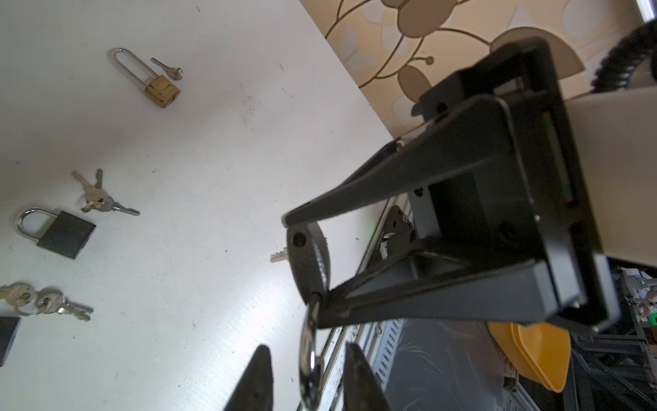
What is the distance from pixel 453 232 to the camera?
0.137 meters

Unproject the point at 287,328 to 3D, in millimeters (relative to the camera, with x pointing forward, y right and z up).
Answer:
(352, -53, -148)

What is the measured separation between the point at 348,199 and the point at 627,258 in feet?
0.301

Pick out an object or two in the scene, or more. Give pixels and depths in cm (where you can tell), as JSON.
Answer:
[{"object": "shackle", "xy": [307, 362], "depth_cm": 9.1}, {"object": "key blade", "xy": [278, 257]}, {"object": "brass long-shackle padlock", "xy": [162, 86], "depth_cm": 31.4}]

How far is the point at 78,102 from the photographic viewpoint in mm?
262

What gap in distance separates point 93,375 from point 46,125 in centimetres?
21.7

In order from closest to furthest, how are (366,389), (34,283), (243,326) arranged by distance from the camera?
(366,389) < (34,283) < (243,326)

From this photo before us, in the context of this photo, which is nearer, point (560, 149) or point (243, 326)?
point (560, 149)

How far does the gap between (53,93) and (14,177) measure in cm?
8.7

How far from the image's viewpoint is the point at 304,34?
538 mm

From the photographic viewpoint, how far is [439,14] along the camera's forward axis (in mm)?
542

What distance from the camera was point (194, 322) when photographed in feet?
0.927

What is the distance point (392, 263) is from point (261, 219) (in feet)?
0.865

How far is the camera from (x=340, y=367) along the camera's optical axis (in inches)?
15.29

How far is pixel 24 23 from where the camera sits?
0.249 m

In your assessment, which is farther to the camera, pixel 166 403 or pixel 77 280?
pixel 166 403

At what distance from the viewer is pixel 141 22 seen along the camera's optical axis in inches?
12.87

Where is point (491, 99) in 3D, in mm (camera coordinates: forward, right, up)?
(92, 52, 32)
